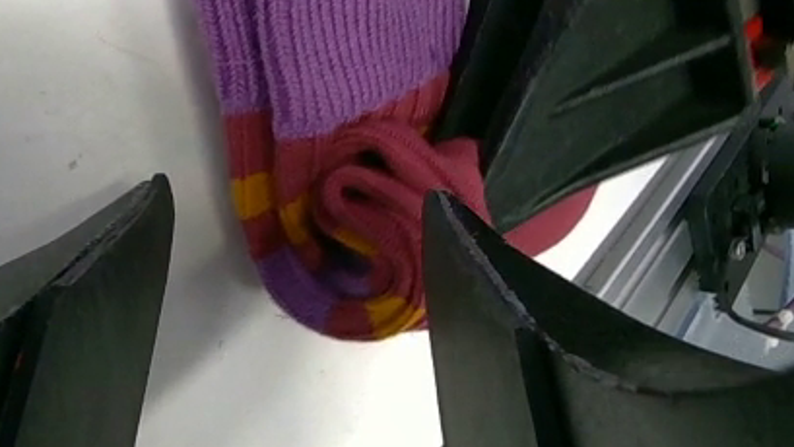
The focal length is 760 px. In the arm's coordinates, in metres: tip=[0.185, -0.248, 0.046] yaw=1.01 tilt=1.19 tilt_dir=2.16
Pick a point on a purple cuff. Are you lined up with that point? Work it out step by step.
Purple cuff: at (360, 20)
Where the gripper would land if it went straight down: (181, 201)
Offset right in the image ~ 0.027 m
Offset up in the image ~ 0.043 m
Image right, in the arm's axes = (cos(yaw), sin(yaw)) = (cos(1.01), sin(1.01)) = (0.532, 0.847)
Image up, in the arm's axes = (-sin(yaw), cos(yaw)) = (-0.847, 0.532)
Move = offset right * image right + offset up * image up = 0.027 * (0.532, 0.847) + 0.043 * (-0.847, 0.532) = (-0.022, 0.046) m
Target = tip + move = (0.185, -0.248) + (-0.022, 0.046) = (0.163, -0.202) m
Distance to move = sqrt((-0.022)**2 + 0.046**2) = 0.051 m
Lined up (within 0.02 m)? 0.051 >= 0.02, so no
